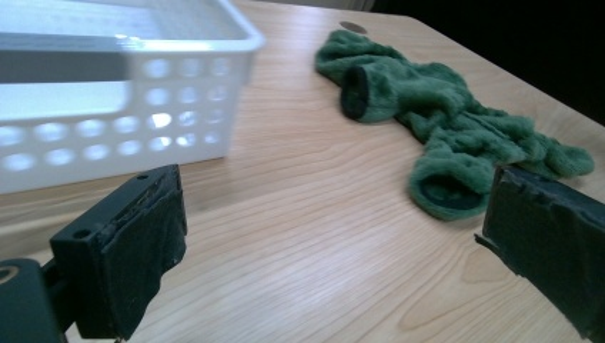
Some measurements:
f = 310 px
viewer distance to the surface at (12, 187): 14.8 cm
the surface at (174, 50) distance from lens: 13.0 cm
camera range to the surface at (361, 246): 18.3 cm
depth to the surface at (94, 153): 15.6 cm
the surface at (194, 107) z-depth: 16.6 cm
